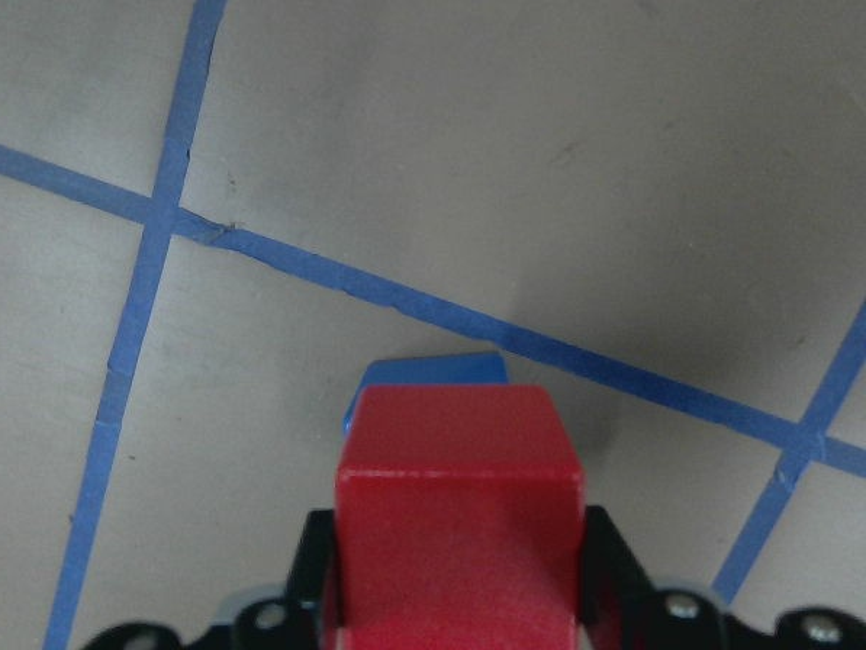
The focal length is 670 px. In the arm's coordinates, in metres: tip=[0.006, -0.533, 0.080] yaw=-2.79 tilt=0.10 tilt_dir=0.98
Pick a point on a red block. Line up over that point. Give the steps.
Red block: pixel (462, 505)
Going straight down, the gripper lands at: (454, 544)
Offset right in the image ≈ 0.003 m
Offset up in the image ≈ 0.019 m
Image right, in the arm's axes = (cos(yaw), sin(yaw)) = (cos(-2.79), sin(-2.79)) = (-0.939, -0.344)
Image up, in the arm's axes = (-sin(yaw), cos(yaw)) = (0.344, -0.939)
Move = offset right × image right + offset up × image up = 0.003 × (-0.939, -0.344) + 0.019 × (0.344, -0.939) = (0.004, -0.019) m
New position = tip + move = (0.006, -0.533) + (0.004, -0.019) = (0.010, -0.552) m
Distance to move = √(0.004² + (-0.019)²) = 0.019 m
Lined up already (within 0.02 m)? 0.019 < 0.02, so yes
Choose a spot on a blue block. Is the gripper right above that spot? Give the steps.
Blue block: pixel (480, 367)
Going straight down, the gripper lands at: (454, 544)
Offset right in the image ≈ 0.009 m
Offset up in the image ≈ 0.023 m
Image right, in the arm's axes = (cos(yaw), sin(yaw)) = (cos(-2.79), sin(-2.79)) = (-0.939, -0.344)
Image up, in the arm's axes = (-sin(yaw), cos(yaw)) = (0.344, -0.939)
Move = offset right × image right + offset up × image up = 0.009 × (-0.939, -0.344) + 0.023 × (0.344, -0.939) = (-0.001, -0.025) m
New position = tip + move = (0.006, -0.533) + (-0.001, -0.025) = (0.005, -0.558) m
Distance to move = √((-0.001)² + (-0.025)²) = 0.025 m
Lined up (within 0.02 m)? 0.025 ≥ 0.02, so no
